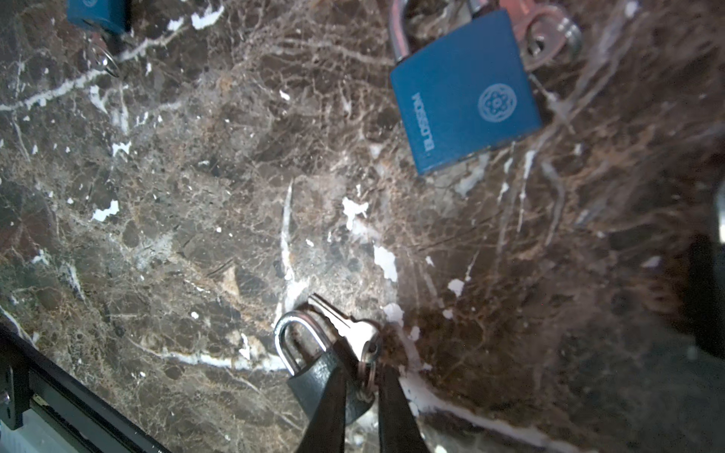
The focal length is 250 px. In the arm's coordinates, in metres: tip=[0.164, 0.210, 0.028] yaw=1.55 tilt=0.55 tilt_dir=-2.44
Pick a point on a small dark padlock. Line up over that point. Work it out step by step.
Small dark padlock: pixel (313, 376)
Where the gripper would land: (369, 359)
Offset right in the image ~ -0.022 m
Offset up in the image ~ -0.007 m
Image right, in the arm's axes = (cos(yaw), sin(yaw)) = (cos(1.55), sin(1.55)) = (0.021, 1.000)
Image up, in the arm's axes = (-sin(yaw), cos(yaw)) = (-1.000, 0.021)
Move = offset right * image right + offset up * image up = -0.022 * (0.021, 1.000) + (-0.007) * (-1.000, 0.021) = (0.007, -0.022) m
New position = tip + move = (0.164, 0.210) + (0.007, -0.022) = (0.171, 0.188) m
Distance to move = sqrt(0.007**2 + (-0.022)**2) = 0.023 m
Already lined up (within 0.02 m)? 0.023 >= 0.02, so no
